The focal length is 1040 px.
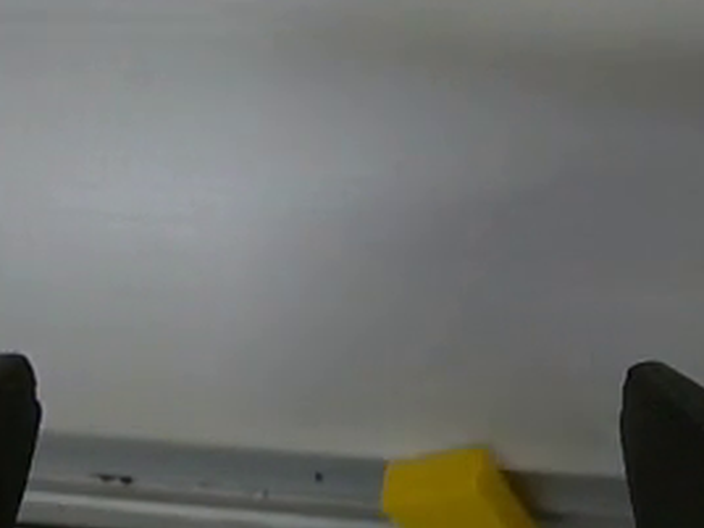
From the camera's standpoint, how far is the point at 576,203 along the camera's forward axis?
0.688 ft

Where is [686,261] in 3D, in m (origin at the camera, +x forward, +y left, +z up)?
(0.211, -0.069, 0.001)

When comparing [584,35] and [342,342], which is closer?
[584,35]

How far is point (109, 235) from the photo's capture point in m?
0.230

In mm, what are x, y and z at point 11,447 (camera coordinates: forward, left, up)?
(141, 46, -25)

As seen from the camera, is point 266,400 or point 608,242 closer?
point 608,242

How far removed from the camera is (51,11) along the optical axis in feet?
0.689

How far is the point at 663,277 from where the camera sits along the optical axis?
213 millimetres

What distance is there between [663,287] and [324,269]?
7.2 centimetres

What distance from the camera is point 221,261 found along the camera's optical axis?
0.228 m

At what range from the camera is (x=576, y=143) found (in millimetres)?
205

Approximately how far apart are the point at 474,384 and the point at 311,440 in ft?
0.137

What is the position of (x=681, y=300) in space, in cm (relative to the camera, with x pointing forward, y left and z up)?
(21.5, -6.9, -0.8)

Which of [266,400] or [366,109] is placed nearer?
[366,109]

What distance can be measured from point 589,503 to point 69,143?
0.143 meters

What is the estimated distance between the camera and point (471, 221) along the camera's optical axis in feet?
0.705

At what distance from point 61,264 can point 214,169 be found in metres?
0.044

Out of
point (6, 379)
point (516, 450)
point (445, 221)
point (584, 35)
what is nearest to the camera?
point (6, 379)

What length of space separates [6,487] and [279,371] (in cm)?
10.4

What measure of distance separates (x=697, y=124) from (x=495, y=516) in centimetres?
9.7

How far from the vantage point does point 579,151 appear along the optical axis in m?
0.205

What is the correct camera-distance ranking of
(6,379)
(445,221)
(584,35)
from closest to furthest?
1. (6,379)
2. (584,35)
3. (445,221)

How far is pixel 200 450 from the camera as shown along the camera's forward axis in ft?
0.822
